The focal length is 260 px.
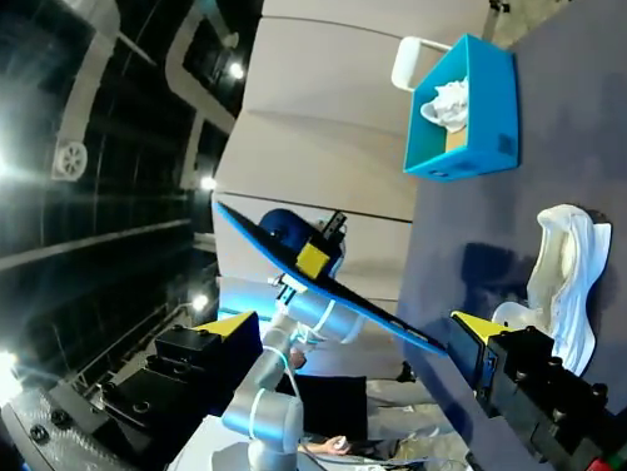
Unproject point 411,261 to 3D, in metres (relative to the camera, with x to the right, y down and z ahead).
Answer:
(0.379, 0.104, 0.981)

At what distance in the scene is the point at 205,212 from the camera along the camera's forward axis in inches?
235.38

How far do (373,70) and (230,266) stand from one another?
76.03 inches

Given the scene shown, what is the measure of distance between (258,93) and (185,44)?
335.8 cm

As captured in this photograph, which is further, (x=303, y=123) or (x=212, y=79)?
(x=212, y=79)

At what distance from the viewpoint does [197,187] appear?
572.7 cm

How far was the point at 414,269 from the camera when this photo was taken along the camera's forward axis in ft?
3.05

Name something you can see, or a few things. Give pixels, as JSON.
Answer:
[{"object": "insole", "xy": [313, 278]}, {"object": "shoe", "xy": [563, 276]}]

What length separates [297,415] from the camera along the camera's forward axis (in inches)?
18.10

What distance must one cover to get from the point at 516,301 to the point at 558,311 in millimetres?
213

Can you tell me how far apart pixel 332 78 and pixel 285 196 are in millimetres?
981

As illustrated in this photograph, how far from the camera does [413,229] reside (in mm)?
995

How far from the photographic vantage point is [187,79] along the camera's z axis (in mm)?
3993

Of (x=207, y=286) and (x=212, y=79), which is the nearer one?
(x=212, y=79)

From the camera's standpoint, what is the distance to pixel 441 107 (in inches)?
23.21

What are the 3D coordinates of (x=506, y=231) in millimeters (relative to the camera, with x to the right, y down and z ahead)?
(399, -4, 444)

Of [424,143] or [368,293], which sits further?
[368,293]

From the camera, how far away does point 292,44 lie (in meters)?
1.65
